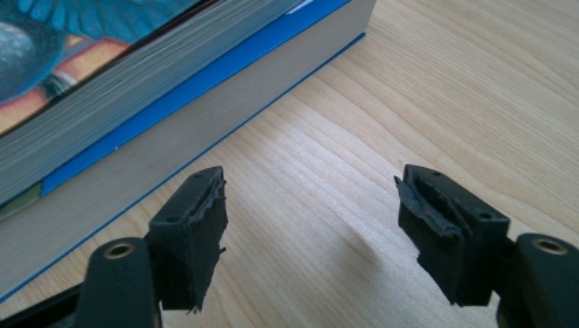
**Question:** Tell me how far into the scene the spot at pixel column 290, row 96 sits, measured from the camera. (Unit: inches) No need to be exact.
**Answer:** About 6 inches

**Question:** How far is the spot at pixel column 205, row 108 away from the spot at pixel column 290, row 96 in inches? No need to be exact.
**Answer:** About 2 inches

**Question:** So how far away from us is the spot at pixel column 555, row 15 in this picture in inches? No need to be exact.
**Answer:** About 8 inches

